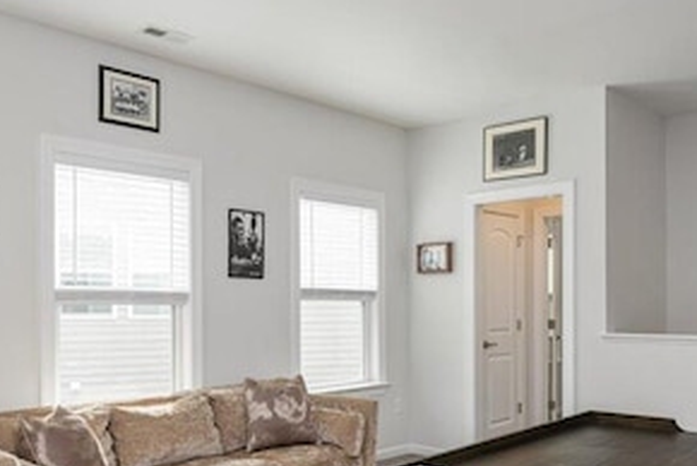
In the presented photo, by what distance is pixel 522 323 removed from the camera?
6.55 meters

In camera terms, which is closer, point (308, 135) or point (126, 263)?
point (126, 263)

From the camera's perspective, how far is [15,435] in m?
3.30

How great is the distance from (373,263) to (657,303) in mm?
2201

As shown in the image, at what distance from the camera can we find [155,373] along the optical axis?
14.0 feet

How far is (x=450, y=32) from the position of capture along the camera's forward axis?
411 centimetres

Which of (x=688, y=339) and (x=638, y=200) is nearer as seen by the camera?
(x=688, y=339)

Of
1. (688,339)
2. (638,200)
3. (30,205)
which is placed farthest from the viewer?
(638,200)

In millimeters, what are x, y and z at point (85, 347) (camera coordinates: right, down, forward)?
(-1486, 647, 3951)

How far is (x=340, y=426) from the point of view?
4223mm

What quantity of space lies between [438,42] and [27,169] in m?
2.36

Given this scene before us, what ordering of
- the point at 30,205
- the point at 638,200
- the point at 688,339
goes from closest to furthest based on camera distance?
the point at 30,205
the point at 688,339
the point at 638,200

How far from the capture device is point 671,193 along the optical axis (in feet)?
19.4

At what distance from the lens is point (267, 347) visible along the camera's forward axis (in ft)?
16.0

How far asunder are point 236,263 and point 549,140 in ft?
7.98

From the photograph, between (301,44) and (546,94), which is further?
(546,94)

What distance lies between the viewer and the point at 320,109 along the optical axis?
549 centimetres

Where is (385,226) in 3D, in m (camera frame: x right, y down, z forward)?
(0.29, -0.03, 5.99)

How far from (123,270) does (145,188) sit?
52cm

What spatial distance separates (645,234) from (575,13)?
91.0 inches

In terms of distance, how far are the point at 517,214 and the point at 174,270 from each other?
3363mm

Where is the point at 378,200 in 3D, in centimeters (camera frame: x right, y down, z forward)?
(23, -24, 593)

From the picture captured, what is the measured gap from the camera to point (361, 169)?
5797mm
